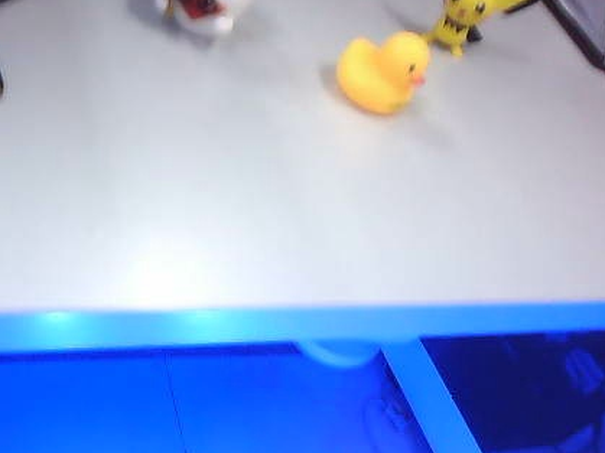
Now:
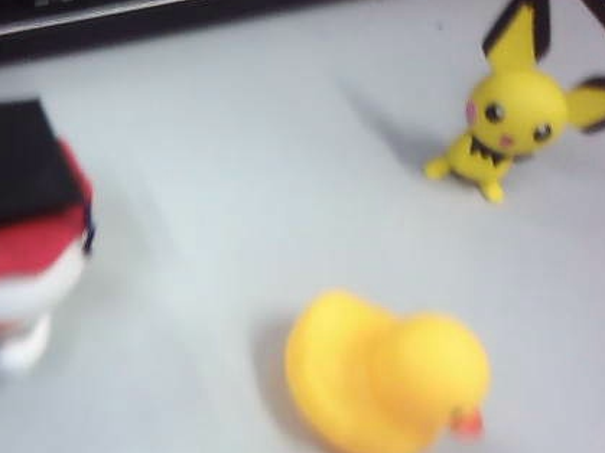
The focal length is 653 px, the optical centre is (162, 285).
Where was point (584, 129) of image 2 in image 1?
[504, 11]
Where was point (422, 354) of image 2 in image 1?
[400, 46]
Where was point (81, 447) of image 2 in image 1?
[241, 77]
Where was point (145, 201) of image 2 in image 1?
[270, 15]
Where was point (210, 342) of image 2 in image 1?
[300, 64]
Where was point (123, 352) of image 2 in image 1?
[259, 57]
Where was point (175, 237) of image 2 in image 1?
[285, 29]
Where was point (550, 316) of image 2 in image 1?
[478, 98]
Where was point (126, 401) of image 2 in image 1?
[261, 71]
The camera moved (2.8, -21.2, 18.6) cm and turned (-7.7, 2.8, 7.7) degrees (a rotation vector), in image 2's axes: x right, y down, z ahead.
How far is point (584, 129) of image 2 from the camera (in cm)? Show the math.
Same point in image 1: (504, 11)
Lens distortion: small
Corrected for the turn = (504, 11) rotated by (7.7, -2.8, -7.7) degrees = (440, -136)
Parallax in y = -136 - 129 = -265 px
Pixels from centre = -136 - 285 = -421 px
Depth = (focal length · move down - pixels from centre · move ahead) / parallax = (653 · (-21.2) - (-421) · 18.6) / (-265) = (-13843.6 - (-7830.6)) / (-265) = -6013 / (-265) = 22.7 cm
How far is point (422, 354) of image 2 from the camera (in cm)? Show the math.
Same point in image 1: (400, 46)
Lens distortion: small
Corrected for the turn = (400, 46) rotated by (7.7, -2.8, -7.7) degrees = (337, -84)
Parallax in y = -84 - 354 = -438 px
Pixels from centre = -84 - 285 = -369 px
Depth = (focal length · move down - pixels from centre · move ahead) / parallax = (653 · (-21.2) - (-369) · 18.6) / (-438) = (-13843.6 - (-6863.4)) / (-438) = -6980.2 / (-438) = 15.9 cm
